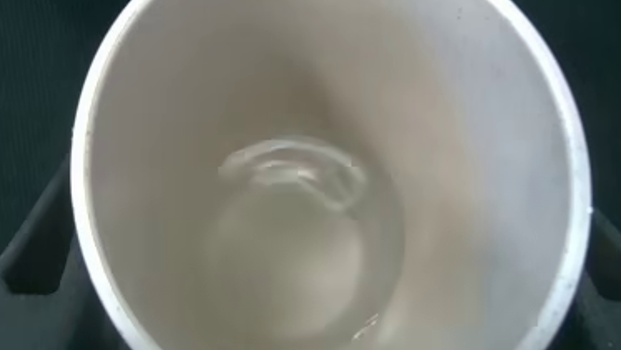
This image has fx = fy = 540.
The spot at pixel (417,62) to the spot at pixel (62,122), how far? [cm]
13 centimetres.

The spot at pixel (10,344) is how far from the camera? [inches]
3 inches.

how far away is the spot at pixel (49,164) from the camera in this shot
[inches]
7 inches.

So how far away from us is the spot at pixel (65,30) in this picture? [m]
0.19 metres.

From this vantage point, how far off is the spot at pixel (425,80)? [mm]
106 millimetres.

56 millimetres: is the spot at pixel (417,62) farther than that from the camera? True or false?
True.

